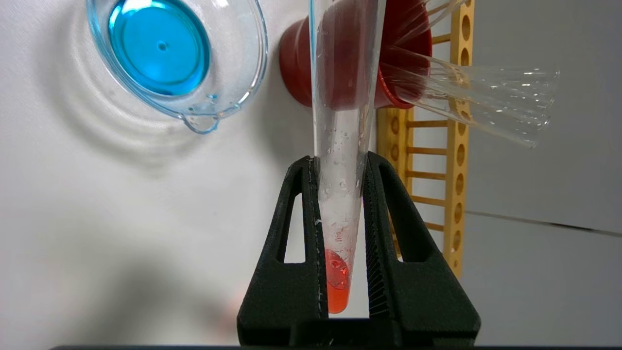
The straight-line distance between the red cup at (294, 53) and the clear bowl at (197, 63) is seven centimetres.
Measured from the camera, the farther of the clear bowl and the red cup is the red cup.
